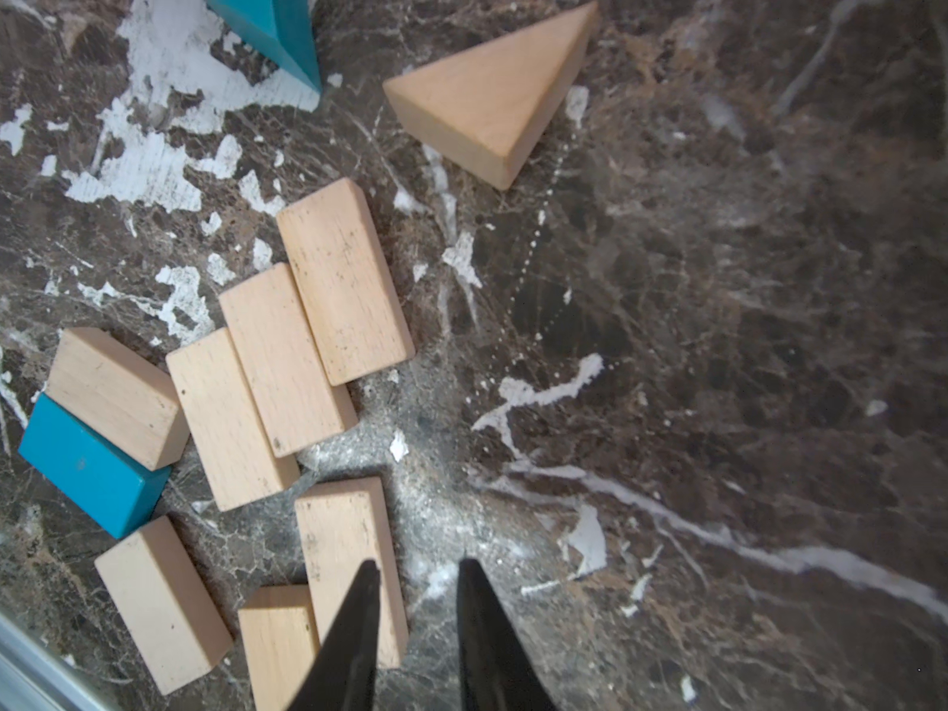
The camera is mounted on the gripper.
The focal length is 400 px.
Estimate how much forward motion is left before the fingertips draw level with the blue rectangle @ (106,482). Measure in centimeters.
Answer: approximately 5.9 centimeters
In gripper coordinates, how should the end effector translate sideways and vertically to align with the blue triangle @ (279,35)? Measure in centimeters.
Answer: 4.2 centimeters to the left, then 11.5 centimeters up
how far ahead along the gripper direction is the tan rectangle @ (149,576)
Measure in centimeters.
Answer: approximately 4.3 centimeters
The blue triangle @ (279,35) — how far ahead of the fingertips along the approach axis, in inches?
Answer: approximately 3.2 inches
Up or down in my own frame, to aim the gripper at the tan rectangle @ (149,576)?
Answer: down
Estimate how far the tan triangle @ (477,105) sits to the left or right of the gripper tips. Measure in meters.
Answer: 0.015 meters to the right
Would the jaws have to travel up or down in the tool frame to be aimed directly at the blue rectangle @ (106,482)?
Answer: down
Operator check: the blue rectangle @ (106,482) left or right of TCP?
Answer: left
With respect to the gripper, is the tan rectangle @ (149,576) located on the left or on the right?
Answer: left
